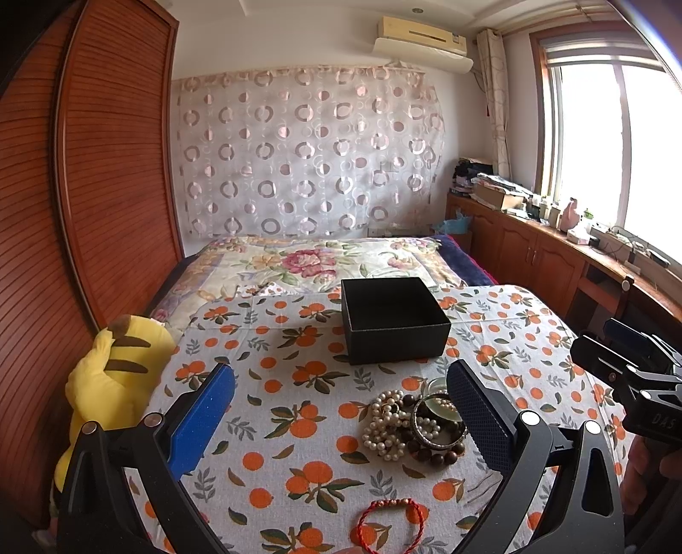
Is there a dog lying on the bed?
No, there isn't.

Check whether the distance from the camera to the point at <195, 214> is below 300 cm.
Yes

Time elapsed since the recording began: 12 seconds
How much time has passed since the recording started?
12 seconds have passed since the recording started.

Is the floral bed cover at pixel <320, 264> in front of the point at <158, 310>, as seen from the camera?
No

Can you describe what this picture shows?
A bedroom seen from behind a gripper's jaws, with a pile of beaded jewelry, a red bracelet and a black box on a table covered in an orange-fruit print cloth, and a bed, a window and a yellow plush toy around it.

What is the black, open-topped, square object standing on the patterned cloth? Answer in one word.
Box

